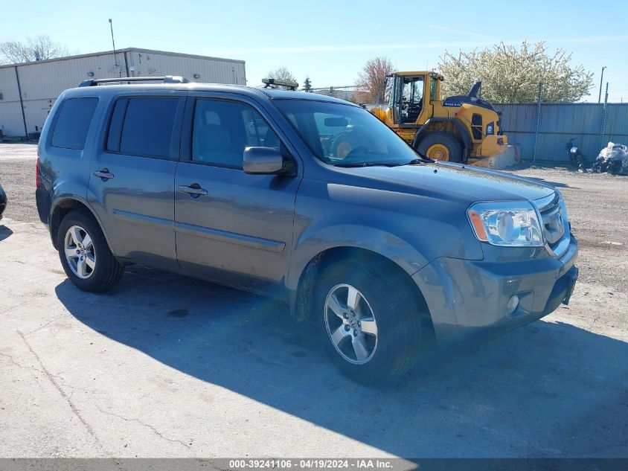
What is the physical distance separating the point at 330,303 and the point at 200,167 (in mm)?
1546

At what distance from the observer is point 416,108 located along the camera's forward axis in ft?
51.2

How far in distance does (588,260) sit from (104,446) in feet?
18.8

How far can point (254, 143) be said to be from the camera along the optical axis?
13.5ft

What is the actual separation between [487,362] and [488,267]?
3.83ft

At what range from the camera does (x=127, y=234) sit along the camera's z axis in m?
4.79

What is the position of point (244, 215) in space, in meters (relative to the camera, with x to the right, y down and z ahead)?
(-0.52, -0.15, 3.97)

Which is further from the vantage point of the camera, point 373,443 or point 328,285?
point 328,285

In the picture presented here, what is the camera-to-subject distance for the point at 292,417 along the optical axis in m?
3.24

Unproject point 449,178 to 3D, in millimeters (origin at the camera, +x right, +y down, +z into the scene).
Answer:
(946, -399, 3728)

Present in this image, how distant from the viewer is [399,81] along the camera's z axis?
1557cm

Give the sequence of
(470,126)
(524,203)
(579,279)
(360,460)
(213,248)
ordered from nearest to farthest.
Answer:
(360,460), (524,203), (213,248), (579,279), (470,126)

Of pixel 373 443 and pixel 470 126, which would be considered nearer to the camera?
pixel 373 443

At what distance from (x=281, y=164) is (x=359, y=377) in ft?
5.05

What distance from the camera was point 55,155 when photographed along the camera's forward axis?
5326 mm

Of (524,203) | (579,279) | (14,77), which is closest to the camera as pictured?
(524,203)

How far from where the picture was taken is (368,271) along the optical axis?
11.3ft

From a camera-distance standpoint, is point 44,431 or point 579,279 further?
point 579,279

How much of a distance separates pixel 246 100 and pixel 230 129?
0.26 meters

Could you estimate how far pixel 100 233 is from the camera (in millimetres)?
5103

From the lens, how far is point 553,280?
11.0 feet

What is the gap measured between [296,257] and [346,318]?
1.78ft

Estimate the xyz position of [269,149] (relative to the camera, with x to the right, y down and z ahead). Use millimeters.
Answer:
(-307, -598, 3709)
